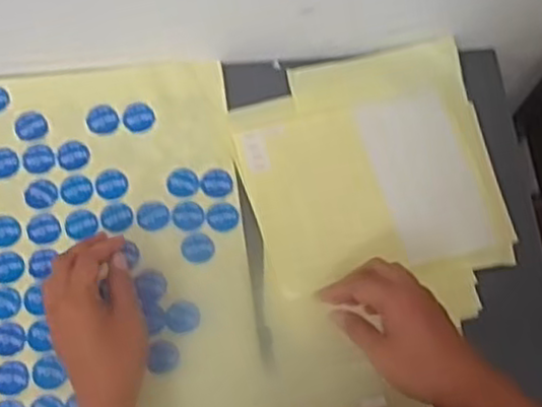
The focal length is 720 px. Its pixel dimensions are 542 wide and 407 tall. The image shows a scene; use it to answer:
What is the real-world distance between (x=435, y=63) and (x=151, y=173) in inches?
11.26

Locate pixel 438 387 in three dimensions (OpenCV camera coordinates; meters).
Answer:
(0.120, 0.131, 0.502)

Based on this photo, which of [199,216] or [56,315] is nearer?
[56,315]

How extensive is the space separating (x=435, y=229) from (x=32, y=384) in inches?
14.40

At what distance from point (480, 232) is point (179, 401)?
0.990 ft

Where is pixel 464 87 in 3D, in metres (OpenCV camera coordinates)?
(0.181, -0.106, 0.701)

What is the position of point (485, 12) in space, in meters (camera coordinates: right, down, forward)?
(0.201, -0.176, 0.710)

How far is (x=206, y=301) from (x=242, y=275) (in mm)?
38

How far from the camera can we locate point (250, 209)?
639 mm

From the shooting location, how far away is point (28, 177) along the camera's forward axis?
2.084ft

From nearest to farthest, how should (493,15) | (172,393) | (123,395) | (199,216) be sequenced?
1. (123,395)
2. (172,393)
3. (199,216)
4. (493,15)

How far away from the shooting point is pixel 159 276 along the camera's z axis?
1.992ft

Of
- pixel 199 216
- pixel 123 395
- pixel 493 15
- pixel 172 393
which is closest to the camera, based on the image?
pixel 123 395

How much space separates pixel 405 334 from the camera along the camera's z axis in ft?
1.684

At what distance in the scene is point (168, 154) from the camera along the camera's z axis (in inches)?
25.74

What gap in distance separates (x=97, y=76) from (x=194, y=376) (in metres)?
0.295

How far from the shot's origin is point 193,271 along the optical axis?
610mm

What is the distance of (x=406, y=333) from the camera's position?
51.3 cm

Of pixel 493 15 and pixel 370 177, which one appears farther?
pixel 493 15

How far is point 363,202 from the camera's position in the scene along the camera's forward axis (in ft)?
2.077

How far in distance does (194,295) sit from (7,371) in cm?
16.4

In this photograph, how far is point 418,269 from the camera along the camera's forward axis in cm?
61.6
